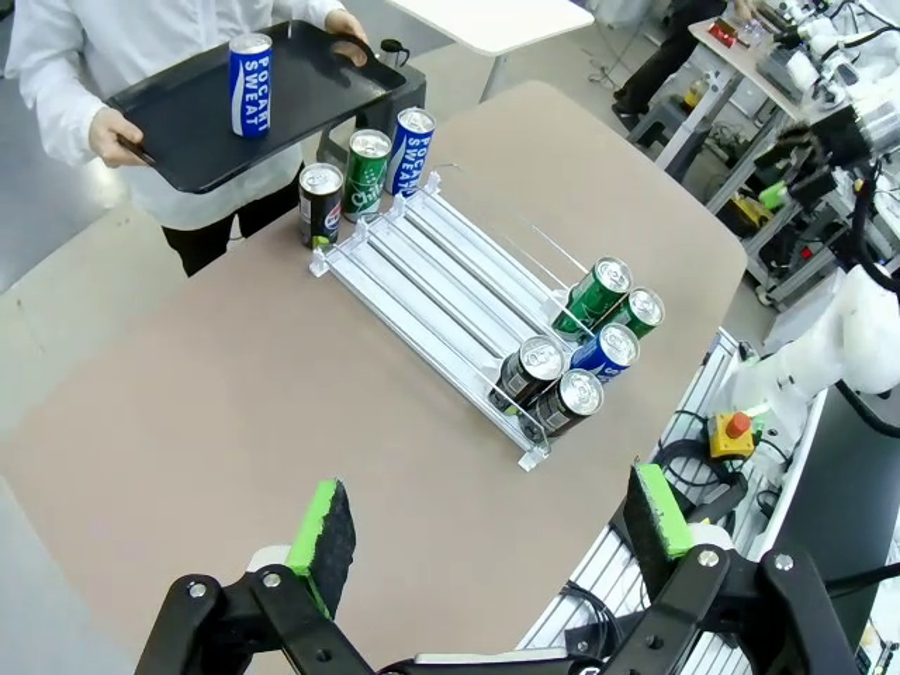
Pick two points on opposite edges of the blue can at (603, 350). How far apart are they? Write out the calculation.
Actual span ≈ 5.0 cm
Edge pixels: (592, 338), (622, 372)
Span in pixels = √((622 - 592)² + (372 - 338)²) = 45 px
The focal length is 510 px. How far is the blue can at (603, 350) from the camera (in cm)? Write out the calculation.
Distance from the camera = focal length · actual span / span in pixels = 510 · 5.0 / 45 = 56.7 cm
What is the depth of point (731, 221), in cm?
207.8
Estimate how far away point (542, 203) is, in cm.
80.7
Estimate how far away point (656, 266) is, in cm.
81.6
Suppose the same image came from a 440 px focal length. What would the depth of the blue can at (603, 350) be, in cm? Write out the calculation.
Distance from the camera = focal length · actual span / span in pixels = 440 · 5.0 / 45 = 48.9 cm
